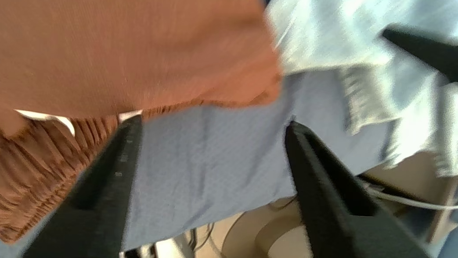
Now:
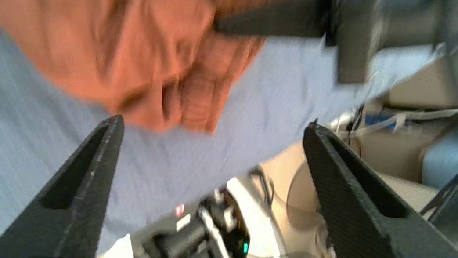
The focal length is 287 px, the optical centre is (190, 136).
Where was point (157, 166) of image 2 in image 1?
out of view
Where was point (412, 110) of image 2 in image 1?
[370, 183]
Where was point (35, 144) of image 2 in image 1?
out of view
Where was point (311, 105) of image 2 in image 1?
[205, 204]
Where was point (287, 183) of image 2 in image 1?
[228, 224]
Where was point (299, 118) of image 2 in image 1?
[186, 217]
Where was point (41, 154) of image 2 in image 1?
out of view
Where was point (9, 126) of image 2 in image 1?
out of view
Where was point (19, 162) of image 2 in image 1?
out of view
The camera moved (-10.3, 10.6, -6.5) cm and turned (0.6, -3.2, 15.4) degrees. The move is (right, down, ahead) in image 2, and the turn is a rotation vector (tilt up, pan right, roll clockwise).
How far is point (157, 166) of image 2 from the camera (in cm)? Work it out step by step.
In image 1: out of view, so can't triangulate
Depth by eye: about 27.0 cm
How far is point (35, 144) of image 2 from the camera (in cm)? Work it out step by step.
In image 1: out of view, so can't triangulate
Depth by eye: about 21.0 cm
